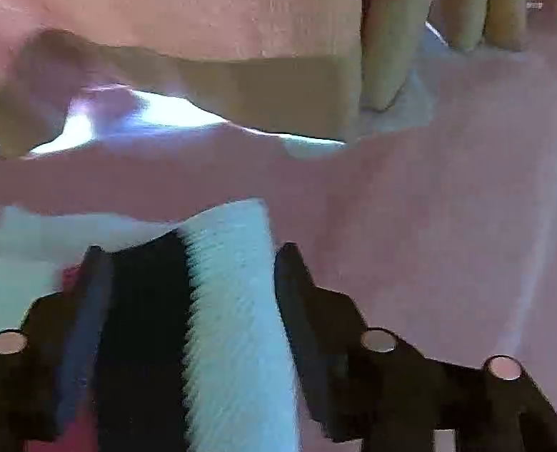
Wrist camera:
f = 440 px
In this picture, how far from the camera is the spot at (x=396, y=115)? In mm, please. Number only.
272

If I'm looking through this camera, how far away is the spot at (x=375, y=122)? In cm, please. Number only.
27.1

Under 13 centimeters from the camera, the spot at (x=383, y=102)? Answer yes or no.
no

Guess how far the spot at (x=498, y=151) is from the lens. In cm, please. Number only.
25.1

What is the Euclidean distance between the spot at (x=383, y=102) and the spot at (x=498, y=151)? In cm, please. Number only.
8.1

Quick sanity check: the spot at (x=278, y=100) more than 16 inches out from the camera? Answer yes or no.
no

